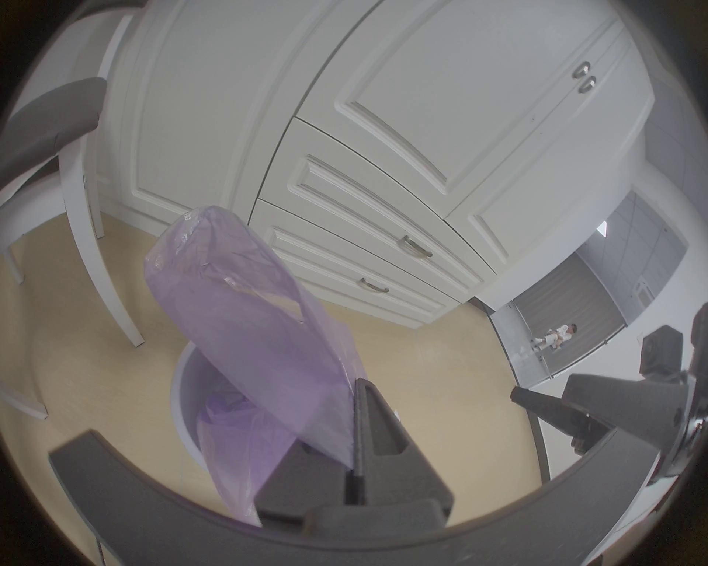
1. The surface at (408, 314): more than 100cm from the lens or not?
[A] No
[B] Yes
[A]
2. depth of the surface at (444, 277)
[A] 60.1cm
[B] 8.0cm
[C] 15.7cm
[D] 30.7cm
[A]
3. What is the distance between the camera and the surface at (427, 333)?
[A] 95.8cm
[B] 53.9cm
[A]
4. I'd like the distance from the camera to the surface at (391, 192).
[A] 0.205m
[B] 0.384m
[B]
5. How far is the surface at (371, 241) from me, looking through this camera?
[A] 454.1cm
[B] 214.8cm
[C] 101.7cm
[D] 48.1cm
[D]
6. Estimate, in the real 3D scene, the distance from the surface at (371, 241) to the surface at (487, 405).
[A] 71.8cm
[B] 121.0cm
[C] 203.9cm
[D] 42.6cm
[B]
